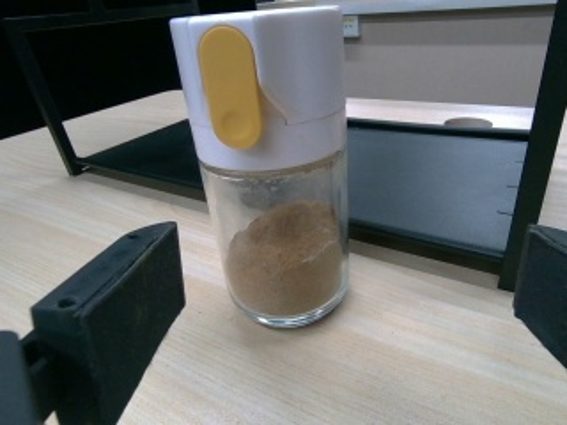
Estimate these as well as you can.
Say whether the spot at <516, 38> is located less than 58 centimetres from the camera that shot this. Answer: no
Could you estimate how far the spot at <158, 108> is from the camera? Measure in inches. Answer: 27.7
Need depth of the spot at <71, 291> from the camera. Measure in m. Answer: 0.067
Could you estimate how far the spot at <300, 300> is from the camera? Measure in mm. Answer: 192
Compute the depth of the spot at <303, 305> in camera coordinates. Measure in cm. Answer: 19.5
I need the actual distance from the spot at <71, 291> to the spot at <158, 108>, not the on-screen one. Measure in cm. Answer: 69.1
